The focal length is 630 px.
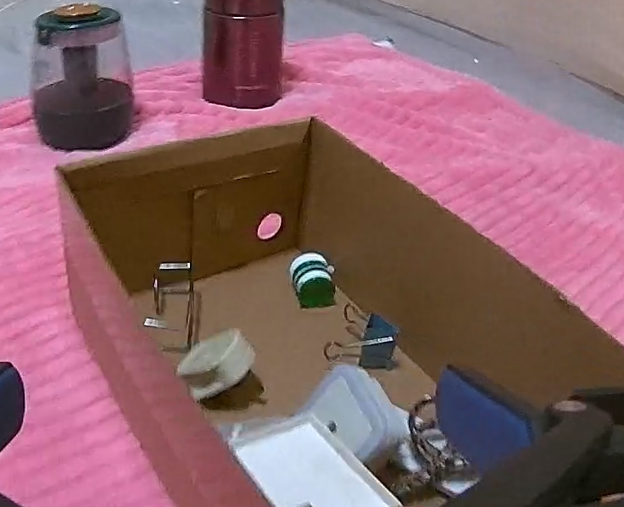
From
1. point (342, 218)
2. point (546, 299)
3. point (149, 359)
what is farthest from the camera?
point (342, 218)

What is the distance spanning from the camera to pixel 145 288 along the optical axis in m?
0.495

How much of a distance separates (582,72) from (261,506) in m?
1.097

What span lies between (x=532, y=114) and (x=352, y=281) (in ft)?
1.839

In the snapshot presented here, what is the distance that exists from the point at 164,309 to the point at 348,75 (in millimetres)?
606

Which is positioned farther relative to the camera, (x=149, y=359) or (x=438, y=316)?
(x=438, y=316)

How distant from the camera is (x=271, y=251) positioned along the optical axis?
557 millimetres

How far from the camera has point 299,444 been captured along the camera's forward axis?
35.6cm

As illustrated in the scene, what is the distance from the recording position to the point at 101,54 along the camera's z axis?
2.221 ft

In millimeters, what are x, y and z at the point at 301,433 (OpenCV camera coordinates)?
(-5, 106, 365)

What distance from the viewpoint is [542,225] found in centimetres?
66.2

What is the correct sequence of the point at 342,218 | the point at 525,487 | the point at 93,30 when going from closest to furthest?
the point at 525,487, the point at 342,218, the point at 93,30

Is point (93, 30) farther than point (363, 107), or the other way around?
point (363, 107)

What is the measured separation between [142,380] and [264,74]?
603mm

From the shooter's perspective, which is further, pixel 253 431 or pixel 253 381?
pixel 253 381

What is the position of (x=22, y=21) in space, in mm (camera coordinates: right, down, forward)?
(-596, -483, 1160)

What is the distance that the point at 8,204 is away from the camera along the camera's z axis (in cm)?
58.5

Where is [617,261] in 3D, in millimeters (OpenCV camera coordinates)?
(326, 12, 619)

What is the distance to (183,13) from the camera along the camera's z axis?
1203mm

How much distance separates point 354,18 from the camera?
1.282m

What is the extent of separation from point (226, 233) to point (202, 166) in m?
0.072

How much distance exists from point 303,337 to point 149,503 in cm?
18.0

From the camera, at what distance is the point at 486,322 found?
0.402m
